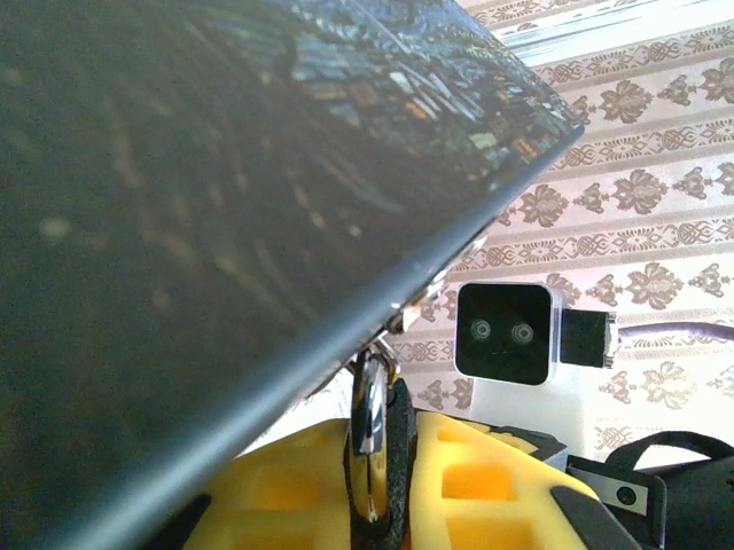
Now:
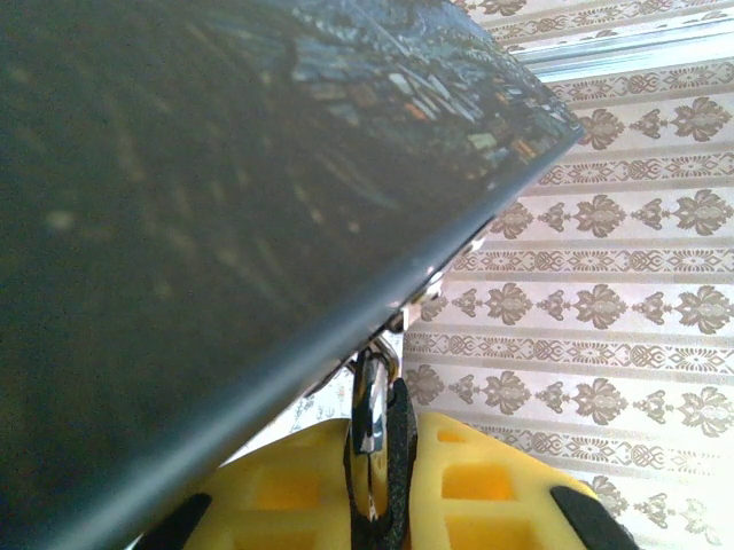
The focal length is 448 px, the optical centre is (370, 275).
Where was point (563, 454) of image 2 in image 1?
hidden
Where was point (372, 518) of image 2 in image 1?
moved
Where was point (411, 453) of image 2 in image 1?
on the gripper
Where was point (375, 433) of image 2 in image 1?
moved
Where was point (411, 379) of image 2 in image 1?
hidden
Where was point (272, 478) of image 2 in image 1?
on the gripper
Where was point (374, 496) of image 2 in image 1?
moved
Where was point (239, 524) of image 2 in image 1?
on the gripper
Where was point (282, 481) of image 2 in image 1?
on the gripper
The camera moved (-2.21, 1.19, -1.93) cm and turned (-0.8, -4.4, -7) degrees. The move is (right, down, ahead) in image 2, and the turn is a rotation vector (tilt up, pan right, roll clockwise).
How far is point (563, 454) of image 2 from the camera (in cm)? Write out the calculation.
Same point in image 1: hidden, so can't triangulate
Depth: about 66.8 cm
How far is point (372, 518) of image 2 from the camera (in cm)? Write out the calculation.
Same point in image 1: it moved, so can't triangulate
Depth: about 7.0 cm
